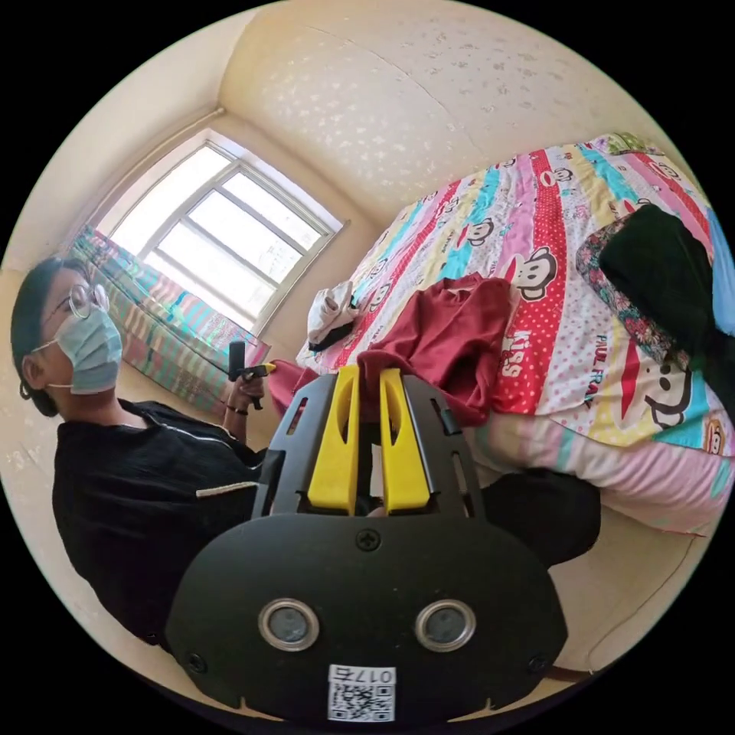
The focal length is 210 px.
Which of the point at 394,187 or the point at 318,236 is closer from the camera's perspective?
the point at 394,187

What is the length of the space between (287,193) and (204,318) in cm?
155.5

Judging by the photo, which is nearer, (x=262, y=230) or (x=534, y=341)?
(x=534, y=341)

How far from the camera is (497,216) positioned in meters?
0.65

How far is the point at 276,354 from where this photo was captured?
1.76 meters

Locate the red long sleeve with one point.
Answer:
(452, 338)

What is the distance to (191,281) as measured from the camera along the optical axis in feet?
4.77

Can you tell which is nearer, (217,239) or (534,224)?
(534,224)

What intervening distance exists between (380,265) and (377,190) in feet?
3.79

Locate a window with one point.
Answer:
(222, 245)

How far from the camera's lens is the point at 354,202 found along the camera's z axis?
1.89m

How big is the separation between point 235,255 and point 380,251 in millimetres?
1367

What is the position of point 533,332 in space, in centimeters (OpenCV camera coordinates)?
(34.2, -9.0, 36.1)

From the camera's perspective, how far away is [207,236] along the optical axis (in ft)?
4.72

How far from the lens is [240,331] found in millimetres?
1545

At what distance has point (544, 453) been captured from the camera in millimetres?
268

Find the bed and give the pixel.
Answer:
[566, 253]

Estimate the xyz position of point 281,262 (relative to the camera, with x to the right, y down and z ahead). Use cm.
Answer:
(-85.5, -112.7, 186.1)

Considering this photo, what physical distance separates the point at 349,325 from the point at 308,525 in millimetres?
1036

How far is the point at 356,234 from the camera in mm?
1968
